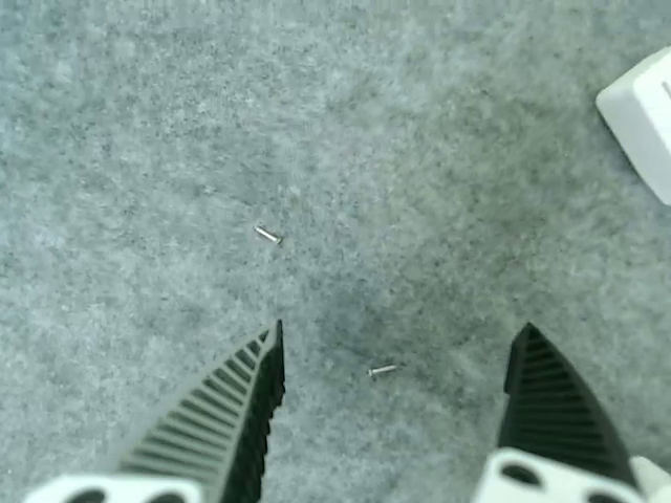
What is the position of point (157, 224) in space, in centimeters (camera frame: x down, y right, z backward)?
(-0.6, -5.0, -14.2)

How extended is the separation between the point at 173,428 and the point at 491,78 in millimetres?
131

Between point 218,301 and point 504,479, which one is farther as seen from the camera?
point 218,301

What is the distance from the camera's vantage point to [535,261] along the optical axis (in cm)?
15.0

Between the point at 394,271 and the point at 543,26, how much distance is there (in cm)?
9.0

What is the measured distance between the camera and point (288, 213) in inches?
5.69

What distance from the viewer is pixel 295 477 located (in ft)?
0.48

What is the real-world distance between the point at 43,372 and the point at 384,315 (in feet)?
0.33

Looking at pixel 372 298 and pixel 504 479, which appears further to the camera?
pixel 372 298

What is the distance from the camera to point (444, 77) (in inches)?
5.81

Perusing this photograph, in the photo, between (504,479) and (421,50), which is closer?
(504,479)

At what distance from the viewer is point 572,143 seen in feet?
0.49

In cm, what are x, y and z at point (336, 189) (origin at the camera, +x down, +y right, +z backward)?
(-1.7, 0.3, -14.5)

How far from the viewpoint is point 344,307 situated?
0.479 ft

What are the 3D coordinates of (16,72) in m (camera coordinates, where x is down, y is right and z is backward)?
(-0.051, -0.090, -0.139)

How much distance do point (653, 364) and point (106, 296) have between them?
0.565ft

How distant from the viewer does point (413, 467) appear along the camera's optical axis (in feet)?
0.49

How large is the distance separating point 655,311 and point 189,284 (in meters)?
0.15

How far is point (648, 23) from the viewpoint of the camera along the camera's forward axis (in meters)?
0.15

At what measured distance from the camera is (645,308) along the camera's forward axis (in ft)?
0.50
